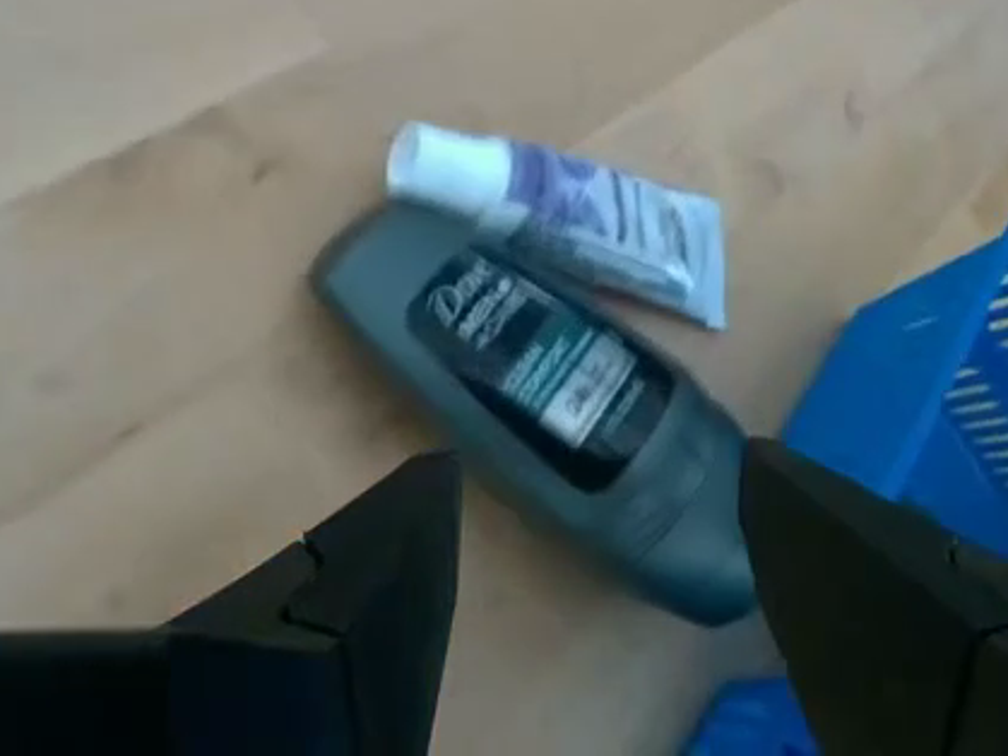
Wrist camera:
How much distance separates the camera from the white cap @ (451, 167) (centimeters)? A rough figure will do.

16

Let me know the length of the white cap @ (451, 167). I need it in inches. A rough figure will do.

1

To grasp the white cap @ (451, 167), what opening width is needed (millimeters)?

16

